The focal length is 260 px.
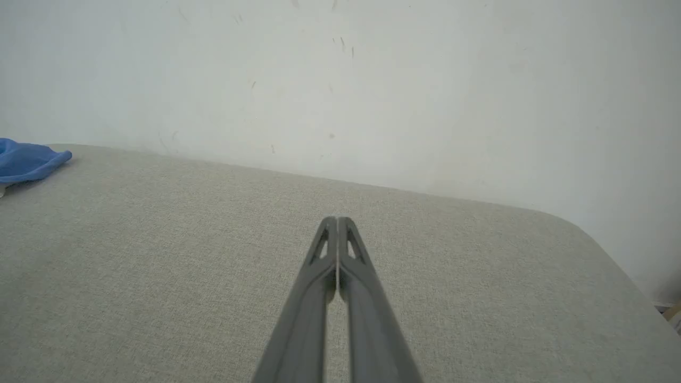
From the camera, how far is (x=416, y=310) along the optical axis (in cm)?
24.9

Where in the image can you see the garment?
(26, 160)

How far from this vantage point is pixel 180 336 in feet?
0.69

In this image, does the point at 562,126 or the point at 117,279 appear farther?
the point at 562,126

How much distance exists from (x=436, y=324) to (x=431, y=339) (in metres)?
0.02

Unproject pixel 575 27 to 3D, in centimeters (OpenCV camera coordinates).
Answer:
(35.4, -24.3, 36.6)

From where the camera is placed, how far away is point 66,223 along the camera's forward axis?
0.30 m

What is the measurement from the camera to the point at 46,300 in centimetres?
22.0

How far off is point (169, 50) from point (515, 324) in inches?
26.28

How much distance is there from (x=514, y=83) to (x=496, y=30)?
0.09 m

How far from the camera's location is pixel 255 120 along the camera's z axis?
0.54 m

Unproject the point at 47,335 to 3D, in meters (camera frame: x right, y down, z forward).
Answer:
(-0.236, 0.117, 0.199)

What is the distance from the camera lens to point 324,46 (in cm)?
43.7

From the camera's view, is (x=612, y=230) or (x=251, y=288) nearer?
(x=251, y=288)

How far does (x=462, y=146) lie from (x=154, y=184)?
20.79 inches

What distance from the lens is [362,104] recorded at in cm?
48.4

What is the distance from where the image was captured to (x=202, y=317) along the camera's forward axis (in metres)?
0.22
